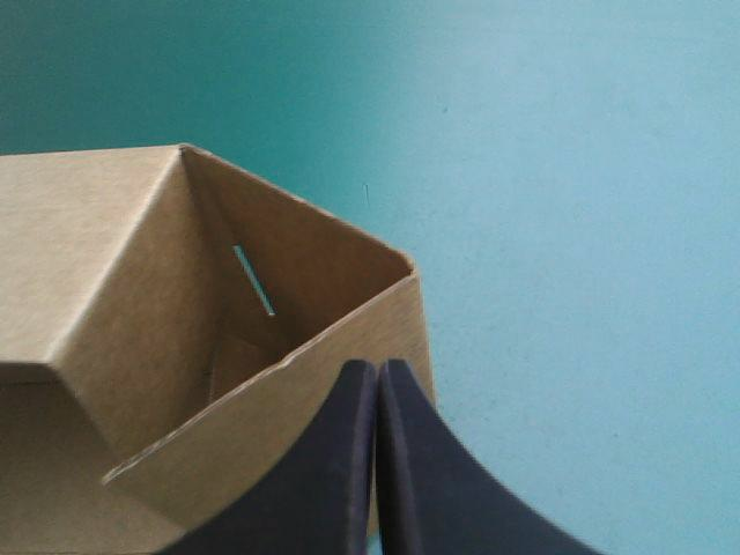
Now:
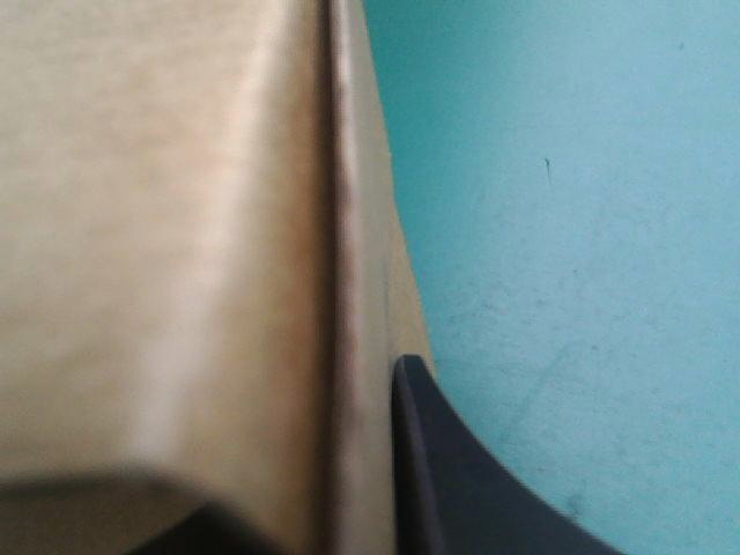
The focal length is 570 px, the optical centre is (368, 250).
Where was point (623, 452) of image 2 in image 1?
hidden
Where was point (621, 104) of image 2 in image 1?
[408, 149]
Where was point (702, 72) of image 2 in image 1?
[454, 128]
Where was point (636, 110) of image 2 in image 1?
[417, 152]
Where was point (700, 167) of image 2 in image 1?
[450, 185]
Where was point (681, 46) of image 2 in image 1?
[443, 112]
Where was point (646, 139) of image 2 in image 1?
[422, 170]
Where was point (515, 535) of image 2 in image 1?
on the gripper
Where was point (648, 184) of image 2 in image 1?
[422, 197]
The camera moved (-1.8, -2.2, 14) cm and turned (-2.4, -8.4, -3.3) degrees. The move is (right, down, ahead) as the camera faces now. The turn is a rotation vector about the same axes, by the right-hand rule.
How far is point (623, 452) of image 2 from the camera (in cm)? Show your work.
Match in image 1: hidden, so can't triangulate
Depth by eye ≈ 19.5 cm
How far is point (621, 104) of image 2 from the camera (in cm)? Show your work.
Match in image 1: (408, 149)
Lens distortion: small
Corrected for the turn = (408, 149) rotated by (2.4, 8.4, 3.3) degrees = (501, 127)
Parallax in x = 501 − 621 = -120 px
Pixels from centre = 501 − 368 = 133 px
Depth = (focal length × move right − pixels from centre × move ahead) ÷ parallax = (570 × (-1.8) − 133 × 14) ÷ (-120) = (-1026 − 1862) ÷ (-120) = -2888 ÷ (-120) = 24.1 cm
